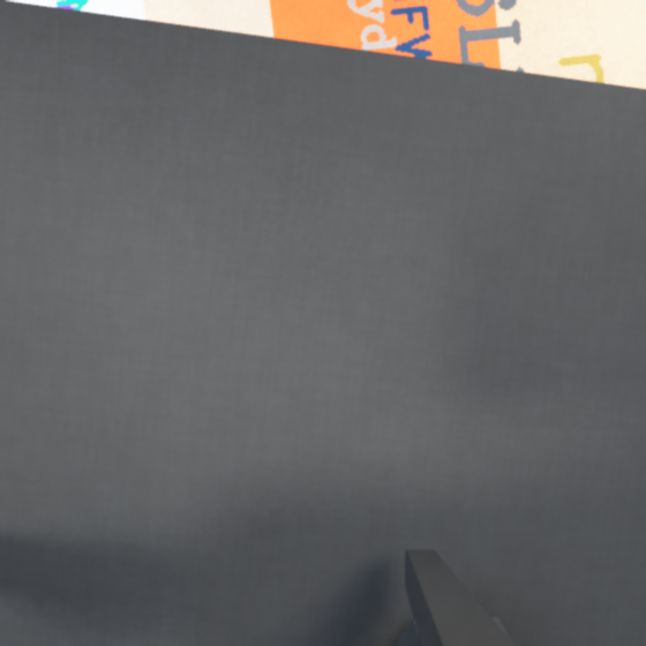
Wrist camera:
Exercise: find the lateral displacement from the fingertips to point (555,166).
Right by 7.9 cm
Does point (285,340) lie left or right of the jaws?
Right
In 3D, how far are the fingertips from point (496,217)?
Around 9.6 cm
